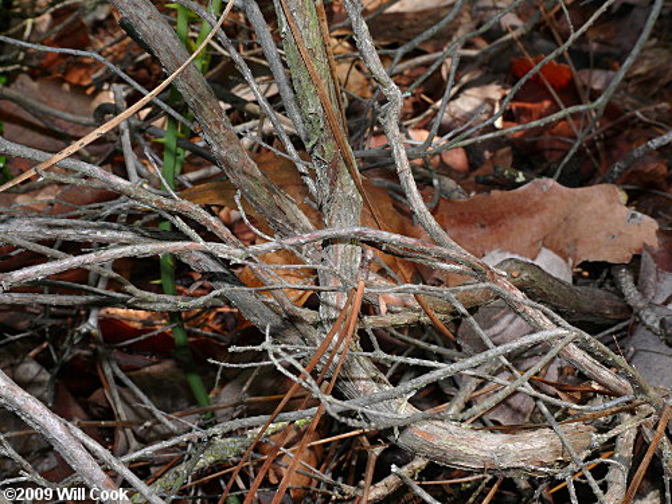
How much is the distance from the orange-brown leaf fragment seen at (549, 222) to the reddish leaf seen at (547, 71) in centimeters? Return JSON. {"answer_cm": 11.9}
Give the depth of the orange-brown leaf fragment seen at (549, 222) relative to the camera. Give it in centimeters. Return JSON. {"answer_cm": 39.1}
